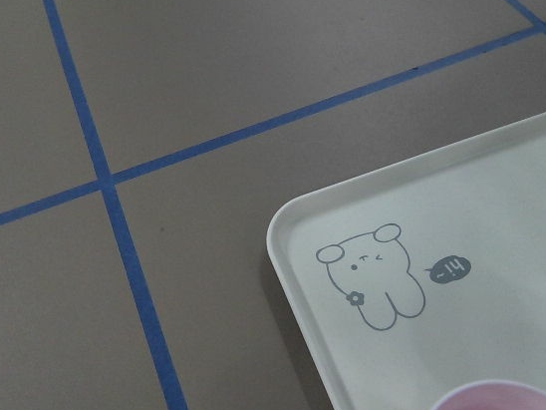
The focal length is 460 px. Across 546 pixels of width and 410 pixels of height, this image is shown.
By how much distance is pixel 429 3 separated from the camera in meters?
0.438

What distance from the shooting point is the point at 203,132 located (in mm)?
361

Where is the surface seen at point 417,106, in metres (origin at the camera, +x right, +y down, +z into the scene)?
(0.116, -0.079, 0.370)

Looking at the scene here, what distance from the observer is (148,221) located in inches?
12.56

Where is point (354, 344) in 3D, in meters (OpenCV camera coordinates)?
(0.048, 0.082, 0.269)

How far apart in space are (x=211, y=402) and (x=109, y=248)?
122 millimetres

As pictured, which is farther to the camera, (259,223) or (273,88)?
(273,88)

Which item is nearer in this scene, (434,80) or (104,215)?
(104,215)

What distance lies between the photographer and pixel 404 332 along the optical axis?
0.272 meters

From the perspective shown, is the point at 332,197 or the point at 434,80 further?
the point at 434,80

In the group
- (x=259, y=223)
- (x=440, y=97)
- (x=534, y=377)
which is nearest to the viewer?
(x=534, y=377)

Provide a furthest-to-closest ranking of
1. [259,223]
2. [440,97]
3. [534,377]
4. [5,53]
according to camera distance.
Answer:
[5,53], [440,97], [259,223], [534,377]

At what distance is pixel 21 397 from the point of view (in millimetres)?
260

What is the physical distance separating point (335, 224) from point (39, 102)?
0.860 feet

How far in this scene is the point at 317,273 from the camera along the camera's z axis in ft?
0.964

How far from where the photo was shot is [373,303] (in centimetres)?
28.3

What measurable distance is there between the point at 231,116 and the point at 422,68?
0.168 m

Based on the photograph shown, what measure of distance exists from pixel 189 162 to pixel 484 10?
12.26 inches

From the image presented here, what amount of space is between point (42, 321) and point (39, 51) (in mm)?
256

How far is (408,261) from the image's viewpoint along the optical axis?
0.974 feet

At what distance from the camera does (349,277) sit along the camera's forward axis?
29.2cm

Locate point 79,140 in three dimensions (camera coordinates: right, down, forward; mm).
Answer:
(-149, -50, 360)

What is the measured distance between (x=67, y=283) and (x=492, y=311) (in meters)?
0.265
